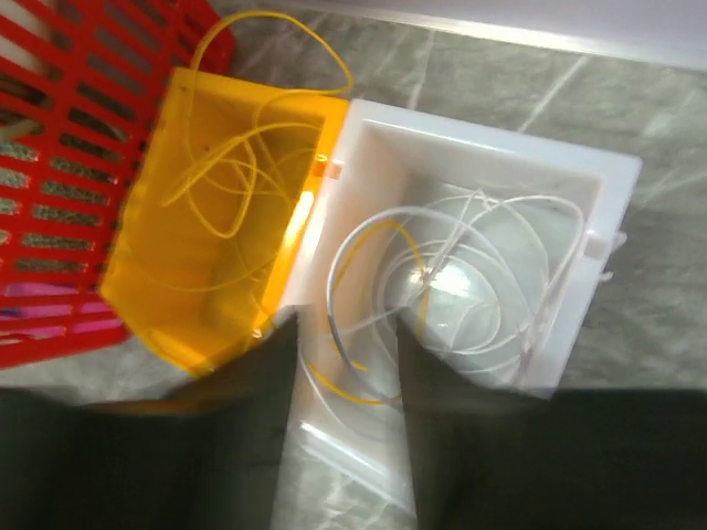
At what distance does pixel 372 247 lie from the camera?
23.9cm

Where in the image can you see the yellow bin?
(144, 287)

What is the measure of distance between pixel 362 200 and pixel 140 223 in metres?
0.135

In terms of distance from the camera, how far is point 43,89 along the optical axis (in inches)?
8.50

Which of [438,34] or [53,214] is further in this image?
[438,34]

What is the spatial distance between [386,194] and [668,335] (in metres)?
0.154

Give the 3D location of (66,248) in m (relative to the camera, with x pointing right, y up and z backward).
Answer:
(-0.179, 0.008, -0.261)

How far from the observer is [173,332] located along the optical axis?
0.282 m

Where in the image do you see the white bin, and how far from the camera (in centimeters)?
(602,177), 15.5 centimeters

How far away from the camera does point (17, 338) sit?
0.256m

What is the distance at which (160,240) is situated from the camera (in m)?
0.267

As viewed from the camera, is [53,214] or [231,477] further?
[53,214]

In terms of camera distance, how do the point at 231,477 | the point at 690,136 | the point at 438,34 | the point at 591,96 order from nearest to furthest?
1. the point at 231,477
2. the point at 690,136
3. the point at 591,96
4. the point at 438,34

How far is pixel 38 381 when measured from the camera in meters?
0.389

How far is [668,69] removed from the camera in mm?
218

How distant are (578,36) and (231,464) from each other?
26.8cm

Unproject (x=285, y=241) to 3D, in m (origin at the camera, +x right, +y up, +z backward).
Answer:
(-0.036, 0.010, -0.206)

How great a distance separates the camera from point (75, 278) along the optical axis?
0.272 m
